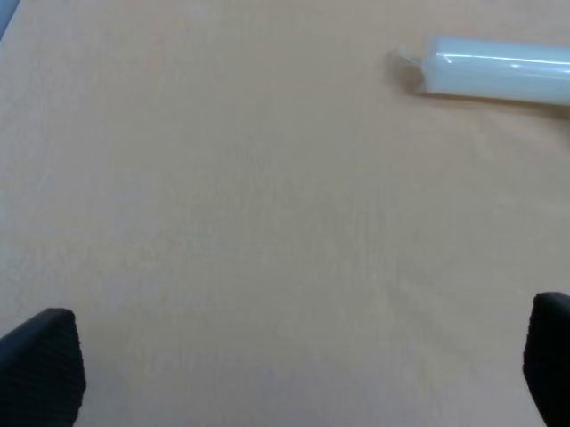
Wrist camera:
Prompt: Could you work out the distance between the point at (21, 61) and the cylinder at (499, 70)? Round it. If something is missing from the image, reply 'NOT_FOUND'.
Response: Approx. 40 centimetres.

